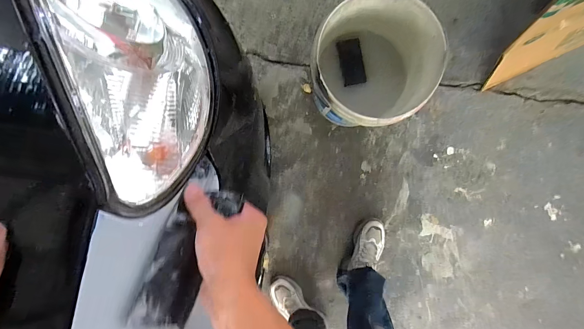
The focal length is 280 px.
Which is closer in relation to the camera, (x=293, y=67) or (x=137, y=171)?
(x=137, y=171)

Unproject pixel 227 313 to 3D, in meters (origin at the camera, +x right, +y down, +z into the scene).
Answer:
(-0.054, 0.124, 0.237)

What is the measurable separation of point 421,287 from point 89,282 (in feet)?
3.63

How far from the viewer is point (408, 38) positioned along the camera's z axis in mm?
744

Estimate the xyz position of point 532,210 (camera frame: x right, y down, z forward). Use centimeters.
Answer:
(88.3, 16.7, 104.2)

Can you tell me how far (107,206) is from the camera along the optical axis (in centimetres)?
24.4

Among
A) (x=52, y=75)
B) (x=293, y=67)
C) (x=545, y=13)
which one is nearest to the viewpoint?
(x=52, y=75)

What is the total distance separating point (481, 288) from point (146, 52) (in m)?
1.28

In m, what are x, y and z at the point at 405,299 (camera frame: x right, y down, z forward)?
(0.426, 0.507, 1.063)

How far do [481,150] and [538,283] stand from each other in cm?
54.7

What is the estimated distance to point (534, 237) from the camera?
1044mm

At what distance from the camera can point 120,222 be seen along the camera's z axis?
0.833ft

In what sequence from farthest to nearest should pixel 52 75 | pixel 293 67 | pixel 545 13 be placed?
pixel 293 67
pixel 545 13
pixel 52 75

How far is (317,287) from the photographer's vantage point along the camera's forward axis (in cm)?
106.4

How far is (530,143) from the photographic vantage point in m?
1.00

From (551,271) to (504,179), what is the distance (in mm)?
393

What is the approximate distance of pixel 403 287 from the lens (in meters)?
1.06

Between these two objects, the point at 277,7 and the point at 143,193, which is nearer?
the point at 143,193

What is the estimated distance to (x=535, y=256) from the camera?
41.28 inches

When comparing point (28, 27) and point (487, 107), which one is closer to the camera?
point (28, 27)

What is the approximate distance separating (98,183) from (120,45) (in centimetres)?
19.5

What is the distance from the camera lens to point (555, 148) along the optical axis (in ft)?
3.29

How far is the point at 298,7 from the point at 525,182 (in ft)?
3.36
